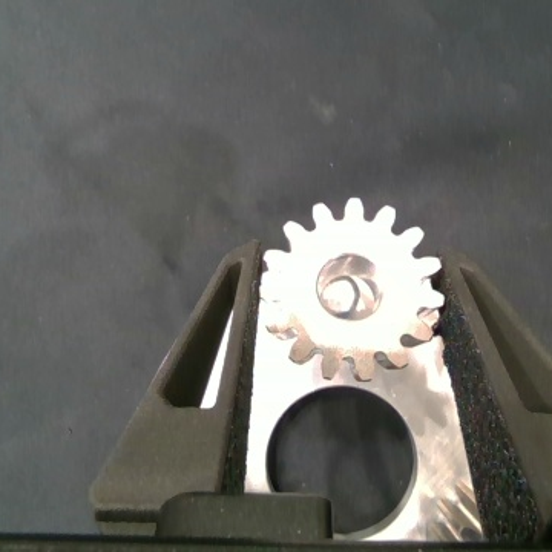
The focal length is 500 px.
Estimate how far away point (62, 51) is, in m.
0.191
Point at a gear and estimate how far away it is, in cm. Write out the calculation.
Position in the image: (347, 285)
Opposite edges: (351, 198), (351, 370)
Apparent size = 370 - 198 = 172 px
Real size: about 3.9 cm
Depth = focal length * real size / apparent size = 500 * 3.9 / 172 = 11.3 cm
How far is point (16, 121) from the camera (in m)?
0.188
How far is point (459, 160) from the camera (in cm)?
18.5
